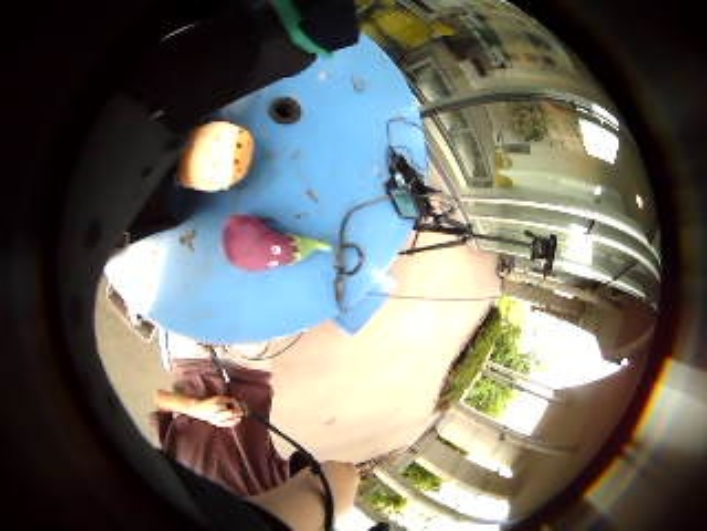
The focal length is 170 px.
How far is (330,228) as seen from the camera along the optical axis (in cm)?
39.0

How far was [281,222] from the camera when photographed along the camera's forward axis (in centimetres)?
32.3

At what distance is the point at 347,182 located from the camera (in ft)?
1.266

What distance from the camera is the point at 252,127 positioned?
0.236 m

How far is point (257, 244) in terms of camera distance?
0.795 ft

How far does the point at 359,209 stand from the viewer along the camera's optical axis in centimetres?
42.1

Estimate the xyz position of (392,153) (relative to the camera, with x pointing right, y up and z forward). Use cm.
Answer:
(10.0, 30.6, 44.7)

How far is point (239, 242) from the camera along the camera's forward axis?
0.230 meters

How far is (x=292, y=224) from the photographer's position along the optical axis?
0.336 metres

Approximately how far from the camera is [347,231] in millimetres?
418
